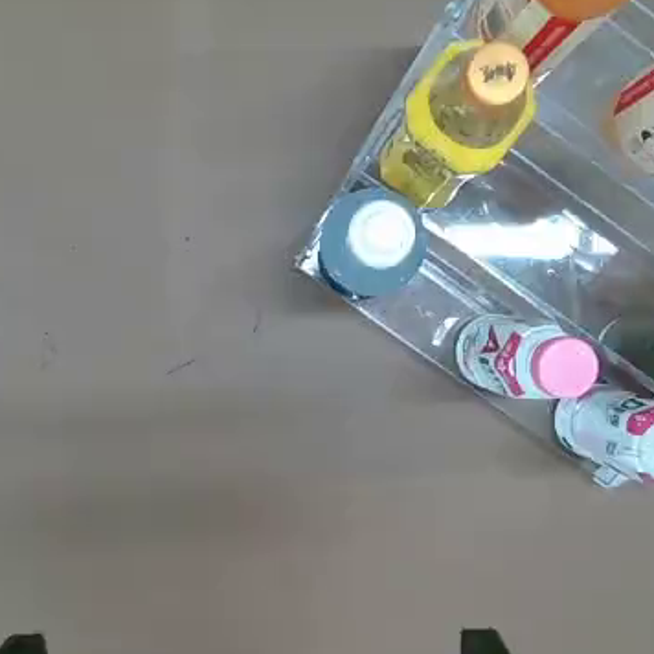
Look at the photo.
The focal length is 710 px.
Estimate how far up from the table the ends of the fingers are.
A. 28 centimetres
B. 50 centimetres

B

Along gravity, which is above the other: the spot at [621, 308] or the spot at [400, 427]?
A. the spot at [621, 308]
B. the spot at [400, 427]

A

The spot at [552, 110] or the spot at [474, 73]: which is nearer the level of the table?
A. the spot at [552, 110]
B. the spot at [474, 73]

A

